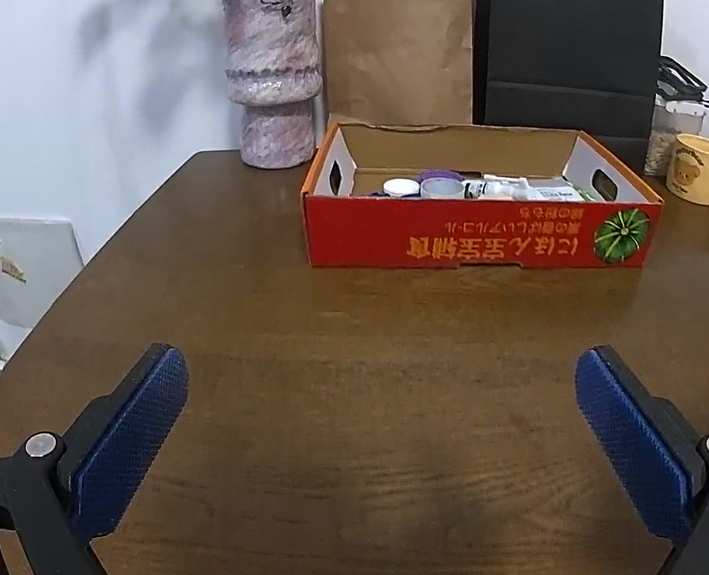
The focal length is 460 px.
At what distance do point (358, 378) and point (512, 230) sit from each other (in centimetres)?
18.1

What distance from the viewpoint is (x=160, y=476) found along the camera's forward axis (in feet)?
0.762

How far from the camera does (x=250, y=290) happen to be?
38.0 centimetres

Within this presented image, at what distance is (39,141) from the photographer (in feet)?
2.326

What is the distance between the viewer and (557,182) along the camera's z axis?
17.24 inches

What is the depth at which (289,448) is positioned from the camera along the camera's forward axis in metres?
0.253

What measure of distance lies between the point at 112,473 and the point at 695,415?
0.320 m

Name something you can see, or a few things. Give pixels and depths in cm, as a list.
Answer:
- red cardboard box (481, 247): 38.1 cm
- brown paper bag (399, 46): 53.5 cm
- brown wooden table (384, 351): 31.8 cm
- black paper bag (570, 31): 46.2 cm

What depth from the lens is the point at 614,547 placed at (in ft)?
0.598

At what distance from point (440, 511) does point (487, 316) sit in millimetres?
169

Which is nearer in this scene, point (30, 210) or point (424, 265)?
point (424, 265)

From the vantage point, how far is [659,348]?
0.295 m

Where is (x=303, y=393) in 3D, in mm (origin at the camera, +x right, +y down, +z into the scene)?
(-32, 69, 289)

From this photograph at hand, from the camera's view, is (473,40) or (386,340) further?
(473,40)

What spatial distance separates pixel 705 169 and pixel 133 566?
0.701 m

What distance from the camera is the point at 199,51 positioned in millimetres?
608

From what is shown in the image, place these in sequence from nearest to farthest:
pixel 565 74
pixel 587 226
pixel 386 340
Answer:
pixel 386 340 → pixel 587 226 → pixel 565 74

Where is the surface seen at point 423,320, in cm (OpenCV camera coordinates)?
(5.2, 2.5, 34.4)
